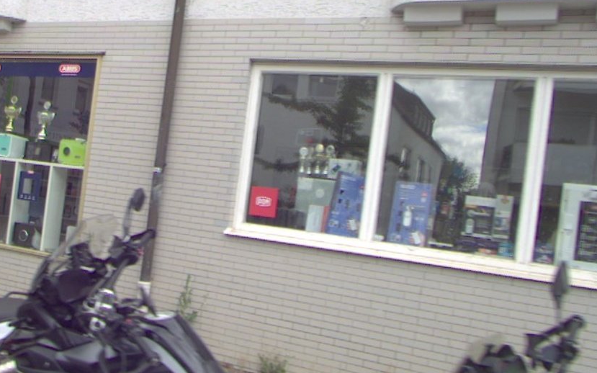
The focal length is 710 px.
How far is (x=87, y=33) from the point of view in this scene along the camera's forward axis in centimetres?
705

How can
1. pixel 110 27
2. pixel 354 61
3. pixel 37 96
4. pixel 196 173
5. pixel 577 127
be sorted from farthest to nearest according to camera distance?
pixel 37 96 → pixel 577 127 → pixel 110 27 → pixel 196 173 → pixel 354 61

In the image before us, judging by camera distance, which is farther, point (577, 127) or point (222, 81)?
point (577, 127)

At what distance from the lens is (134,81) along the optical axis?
679 cm

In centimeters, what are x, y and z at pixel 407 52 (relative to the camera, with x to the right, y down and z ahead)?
(84, -103, 602)

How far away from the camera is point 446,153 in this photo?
9.13 meters

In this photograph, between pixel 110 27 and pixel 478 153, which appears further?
pixel 478 153

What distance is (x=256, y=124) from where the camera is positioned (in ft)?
21.2

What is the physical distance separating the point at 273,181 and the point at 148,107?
12.0 feet

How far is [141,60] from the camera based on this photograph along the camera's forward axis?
6.79 m

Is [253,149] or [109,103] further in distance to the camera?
[109,103]

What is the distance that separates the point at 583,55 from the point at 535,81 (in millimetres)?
354

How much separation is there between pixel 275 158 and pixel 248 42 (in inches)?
152

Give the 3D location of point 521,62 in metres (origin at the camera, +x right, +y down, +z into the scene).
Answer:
(1.59, -0.88, 5.73)

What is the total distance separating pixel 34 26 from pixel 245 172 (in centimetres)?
290

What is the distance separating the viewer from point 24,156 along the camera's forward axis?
24.8ft

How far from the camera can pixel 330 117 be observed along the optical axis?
9990 millimetres

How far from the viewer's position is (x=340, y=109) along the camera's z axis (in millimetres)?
9960

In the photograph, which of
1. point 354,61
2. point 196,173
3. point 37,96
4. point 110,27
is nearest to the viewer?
point 354,61

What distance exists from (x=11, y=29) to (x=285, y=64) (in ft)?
10.5

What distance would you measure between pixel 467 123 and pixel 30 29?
5.40 meters

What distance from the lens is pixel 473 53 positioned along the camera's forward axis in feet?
19.2

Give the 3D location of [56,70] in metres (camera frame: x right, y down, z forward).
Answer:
(-2.52, -1.17, 7.14)
